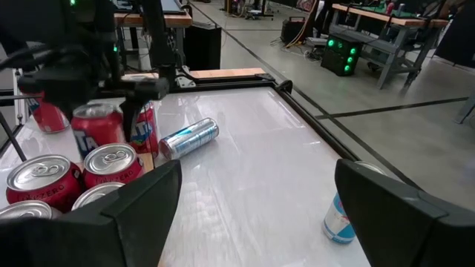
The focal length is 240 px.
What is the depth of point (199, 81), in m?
0.865
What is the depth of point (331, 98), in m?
3.042
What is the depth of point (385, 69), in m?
3.345
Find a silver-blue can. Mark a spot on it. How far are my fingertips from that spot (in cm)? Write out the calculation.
Where the fingertips would meet: at (259, 173), depth ≈ 10.9 cm
Silver-blue can: at (183, 141), depth ≈ 50.5 cm
Forward = object depth - fingertip depth = 50.5 - 10.9 = 39.6 cm
Right of the fingertips ≈ -12.1 cm
Down from the fingertips ≈ -0.1 cm
Distance = sqrt(forward^2 + right^2 + down^2) = sqrt(39.6^2 + (-12.1)^2 + (-0.1)^2) = 41.4 cm
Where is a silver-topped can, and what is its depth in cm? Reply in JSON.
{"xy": [113, 162], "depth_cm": 27.0}
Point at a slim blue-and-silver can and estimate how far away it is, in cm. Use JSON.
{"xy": [338, 231], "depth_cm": 37.5}
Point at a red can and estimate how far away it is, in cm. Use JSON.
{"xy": [96, 122], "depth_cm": 31.8}
